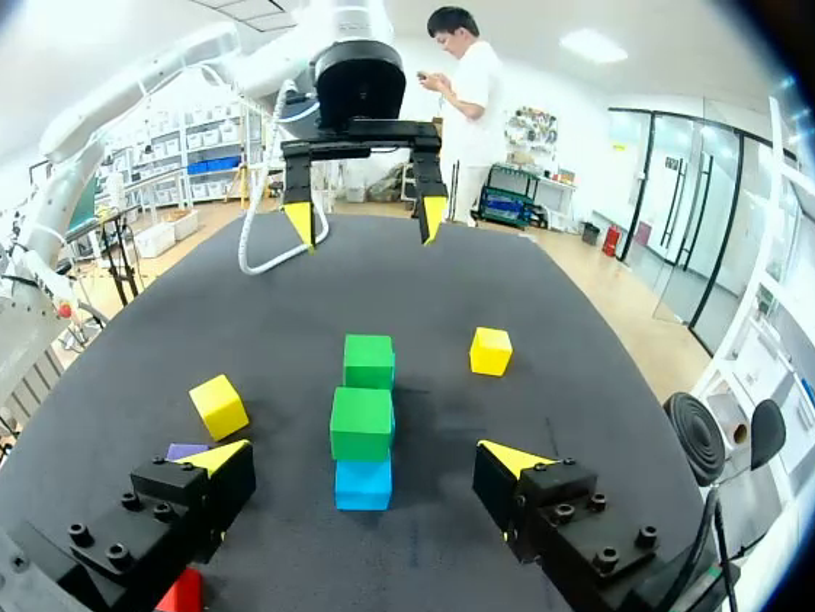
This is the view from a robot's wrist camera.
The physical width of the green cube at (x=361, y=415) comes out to 3.0 cm.
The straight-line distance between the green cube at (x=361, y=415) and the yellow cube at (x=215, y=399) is 10.6 cm.
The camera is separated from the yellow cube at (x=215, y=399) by 18.5 cm.
